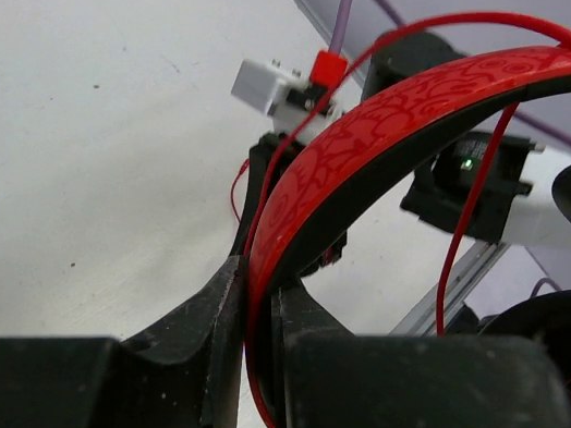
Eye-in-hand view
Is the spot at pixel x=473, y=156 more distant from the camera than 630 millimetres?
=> No
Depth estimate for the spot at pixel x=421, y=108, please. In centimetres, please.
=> Approx. 9.2 centimetres
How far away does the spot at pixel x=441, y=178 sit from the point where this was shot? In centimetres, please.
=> Approx. 32.5 centimetres
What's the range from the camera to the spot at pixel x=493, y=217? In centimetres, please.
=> Approx. 31.4 centimetres
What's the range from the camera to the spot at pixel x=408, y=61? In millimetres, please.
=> Approx. 278 millimetres
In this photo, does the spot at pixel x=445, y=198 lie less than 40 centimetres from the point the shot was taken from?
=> Yes
